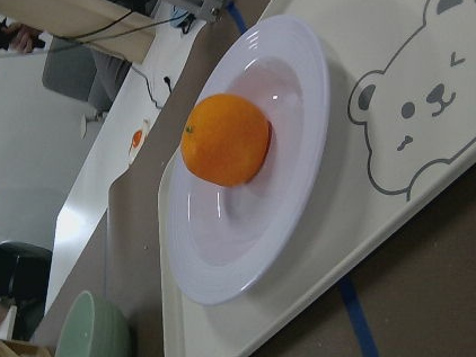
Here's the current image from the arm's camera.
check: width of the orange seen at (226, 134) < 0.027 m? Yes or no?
No.
